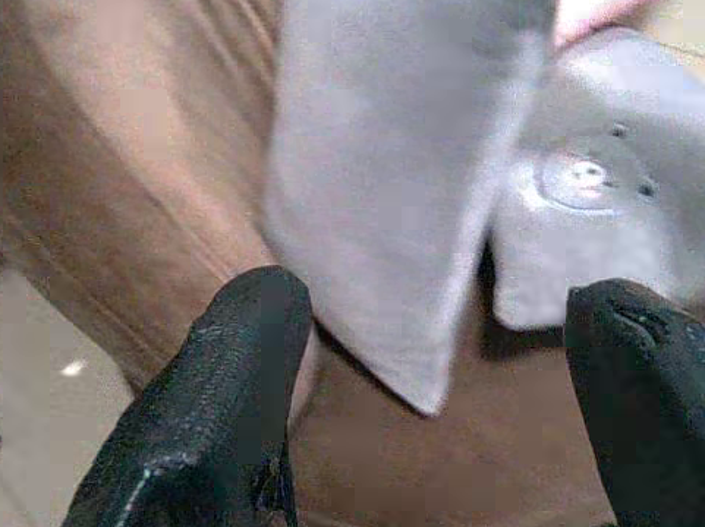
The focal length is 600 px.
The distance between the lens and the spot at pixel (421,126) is 15.2 in.
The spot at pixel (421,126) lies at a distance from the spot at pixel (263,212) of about 7.3 in.
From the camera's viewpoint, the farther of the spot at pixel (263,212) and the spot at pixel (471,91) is the spot at pixel (263,212).
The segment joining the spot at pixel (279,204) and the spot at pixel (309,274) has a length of 2.5 in.
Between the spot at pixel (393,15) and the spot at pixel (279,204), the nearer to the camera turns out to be the spot at pixel (393,15).
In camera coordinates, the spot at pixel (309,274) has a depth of 19.5 in.
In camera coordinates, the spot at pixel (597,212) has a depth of 17.0 in.
